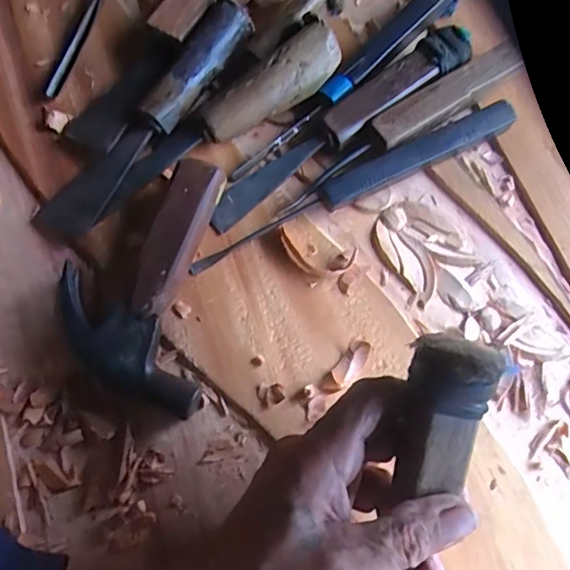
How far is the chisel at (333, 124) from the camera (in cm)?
36.4
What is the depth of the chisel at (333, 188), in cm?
35.8
